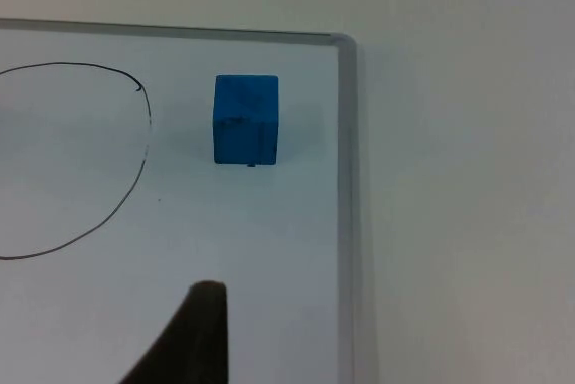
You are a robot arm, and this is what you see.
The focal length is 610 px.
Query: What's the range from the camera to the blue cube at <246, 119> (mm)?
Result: 446 millimetres.
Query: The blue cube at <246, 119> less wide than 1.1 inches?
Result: Nope.
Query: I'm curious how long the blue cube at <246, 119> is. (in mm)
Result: 69 millimetres.
